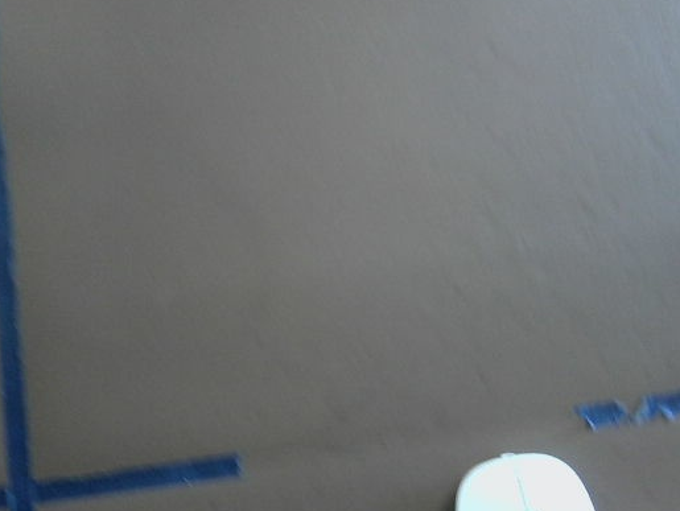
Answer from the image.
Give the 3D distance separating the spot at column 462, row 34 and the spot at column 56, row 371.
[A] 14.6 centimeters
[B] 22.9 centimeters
[B] 22.9 centimeters
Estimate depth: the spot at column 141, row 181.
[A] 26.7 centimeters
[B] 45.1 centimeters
[A] 26.7 centimeters
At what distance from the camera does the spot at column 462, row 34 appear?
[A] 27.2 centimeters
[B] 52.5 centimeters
[A] 27.2 centimeters
